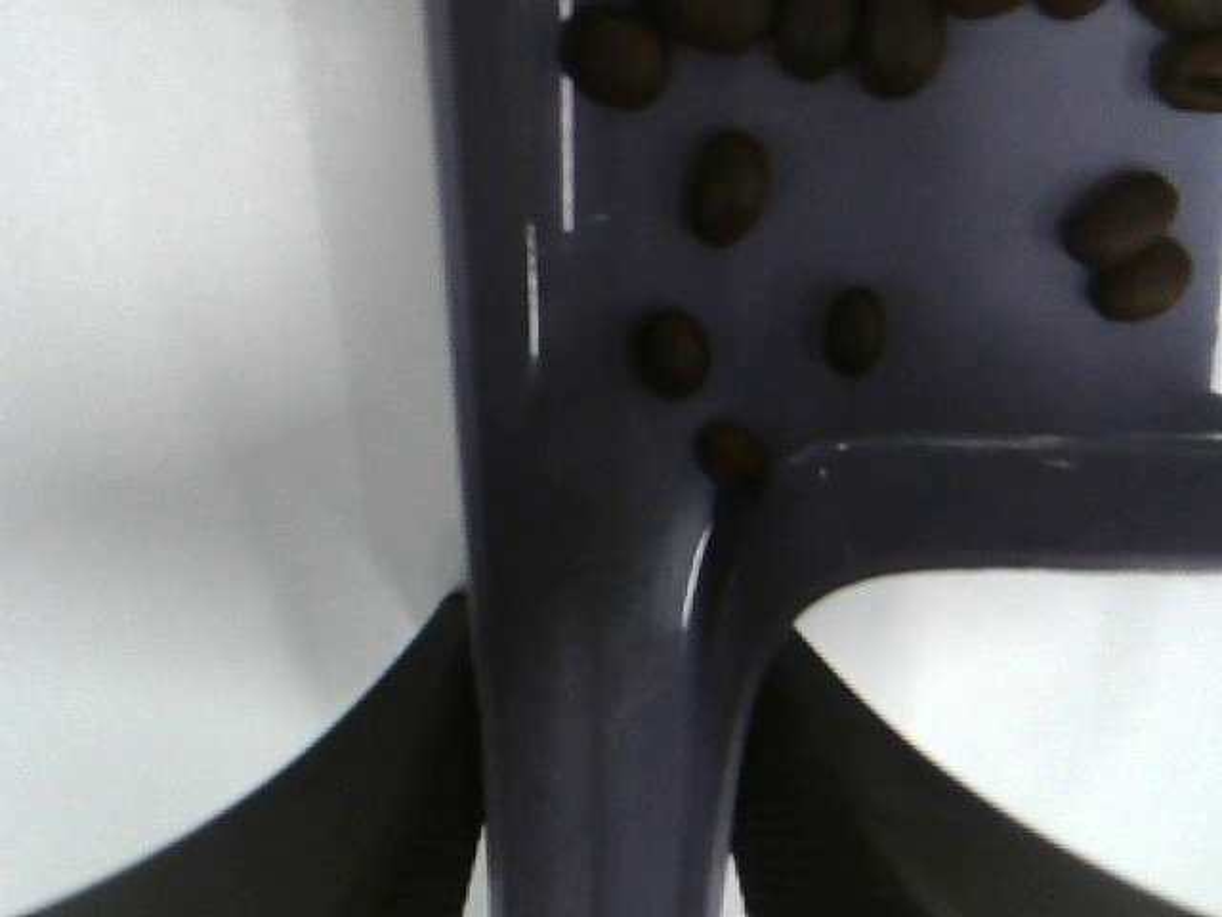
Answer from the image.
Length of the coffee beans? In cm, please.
1.2 centimeters

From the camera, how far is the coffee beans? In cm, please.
9.9 centimeters

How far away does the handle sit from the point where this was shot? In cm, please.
12.7 centimeters

